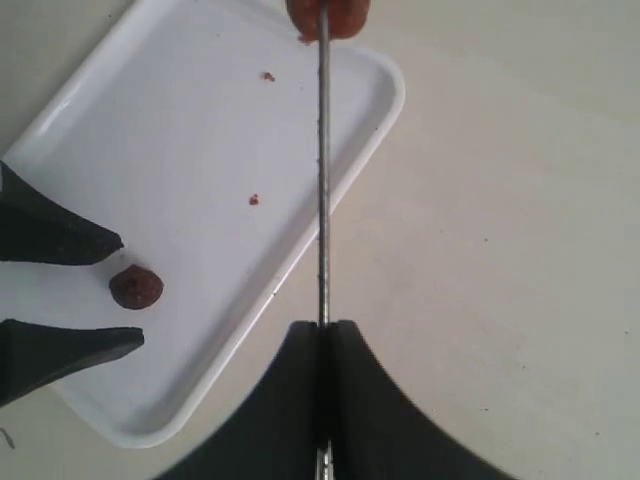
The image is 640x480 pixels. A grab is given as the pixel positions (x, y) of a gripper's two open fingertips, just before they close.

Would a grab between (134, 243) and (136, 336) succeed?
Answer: Yes

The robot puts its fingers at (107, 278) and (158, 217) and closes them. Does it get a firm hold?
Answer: No

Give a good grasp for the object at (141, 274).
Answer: [[128, 329], [153, 248]]

